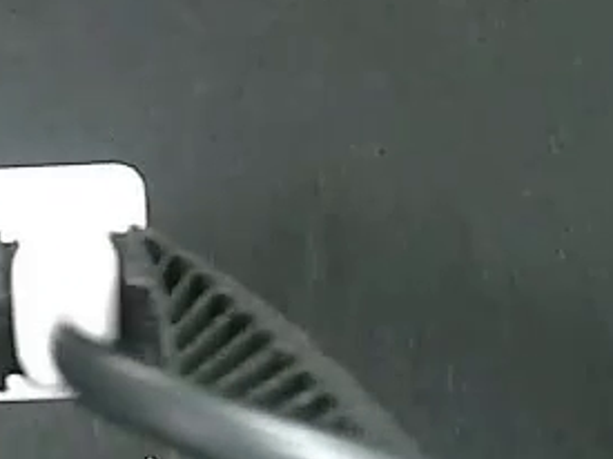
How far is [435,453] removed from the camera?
207 millimetres

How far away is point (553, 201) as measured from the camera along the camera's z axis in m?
0.23

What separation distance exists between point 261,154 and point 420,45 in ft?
0.16

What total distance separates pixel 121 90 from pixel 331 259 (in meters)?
0.06

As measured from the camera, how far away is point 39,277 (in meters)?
0.12

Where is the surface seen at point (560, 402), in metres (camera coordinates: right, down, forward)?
(0.048, 0.033, 0.214)

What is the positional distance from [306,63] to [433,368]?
2.94 inches

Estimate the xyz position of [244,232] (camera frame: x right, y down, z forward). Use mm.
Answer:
(-13, 1, 220)

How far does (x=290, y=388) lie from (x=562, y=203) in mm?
141

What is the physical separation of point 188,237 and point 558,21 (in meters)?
0.10

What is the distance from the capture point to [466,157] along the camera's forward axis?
234 mm

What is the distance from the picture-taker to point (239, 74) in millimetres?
236

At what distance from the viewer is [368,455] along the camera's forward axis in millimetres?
90

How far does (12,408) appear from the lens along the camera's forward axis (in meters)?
0.20

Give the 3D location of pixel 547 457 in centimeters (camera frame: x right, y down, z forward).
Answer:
(4.5, 4.3, 21.0)

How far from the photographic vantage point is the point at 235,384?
0.10 metres

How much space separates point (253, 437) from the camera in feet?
0.30
